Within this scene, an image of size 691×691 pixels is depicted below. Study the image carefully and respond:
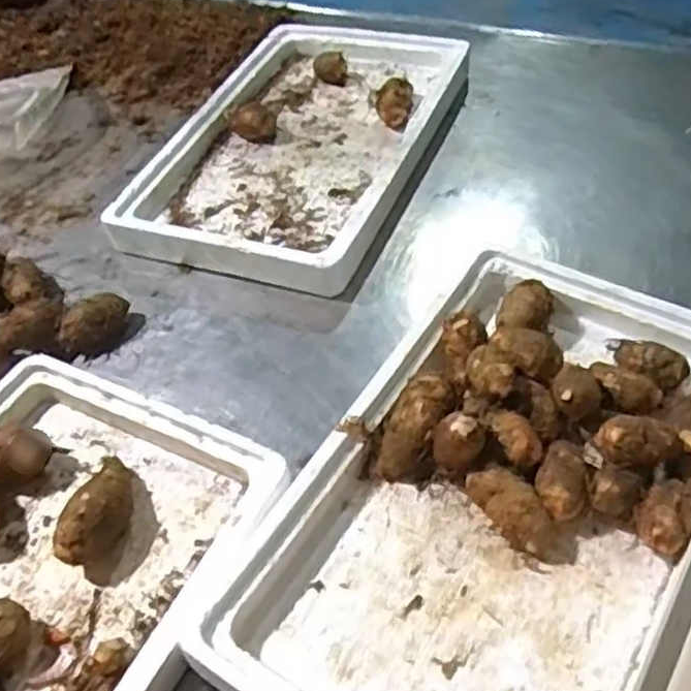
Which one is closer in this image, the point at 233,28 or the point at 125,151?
the point at 125,151

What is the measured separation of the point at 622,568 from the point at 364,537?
0.19 m

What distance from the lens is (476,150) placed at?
0.93 m

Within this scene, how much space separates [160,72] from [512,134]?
55.2cm

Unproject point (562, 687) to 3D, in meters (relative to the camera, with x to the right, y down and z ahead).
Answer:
(0.144, 0.227, 0.489)

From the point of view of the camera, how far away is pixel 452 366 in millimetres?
641

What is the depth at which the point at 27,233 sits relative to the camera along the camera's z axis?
914 millimetres

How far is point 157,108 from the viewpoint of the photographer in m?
1.07

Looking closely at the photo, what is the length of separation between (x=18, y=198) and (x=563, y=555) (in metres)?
0.81

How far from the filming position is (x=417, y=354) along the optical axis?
2.145 ft

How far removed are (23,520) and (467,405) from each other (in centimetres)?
38.4

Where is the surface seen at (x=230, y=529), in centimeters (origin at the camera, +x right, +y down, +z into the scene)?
(-8.7, 14.0, 56.3)

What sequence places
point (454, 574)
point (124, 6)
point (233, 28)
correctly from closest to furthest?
point (454, 574)
point (233, 28)
point (124, 6)

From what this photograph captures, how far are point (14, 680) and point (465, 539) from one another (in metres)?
0.34

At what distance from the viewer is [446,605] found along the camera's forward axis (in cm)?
53.1

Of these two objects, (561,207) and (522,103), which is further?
(522,103)

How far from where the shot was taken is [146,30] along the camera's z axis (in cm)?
121.5

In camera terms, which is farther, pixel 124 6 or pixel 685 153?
pixel 124 6

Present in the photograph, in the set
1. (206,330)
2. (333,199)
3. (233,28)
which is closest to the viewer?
(206,330)

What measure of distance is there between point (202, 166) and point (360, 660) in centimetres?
64.4

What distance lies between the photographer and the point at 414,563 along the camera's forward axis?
55.4 centimetres

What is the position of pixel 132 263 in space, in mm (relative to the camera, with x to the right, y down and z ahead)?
(-249, -96, 864)

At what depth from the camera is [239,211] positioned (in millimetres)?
863
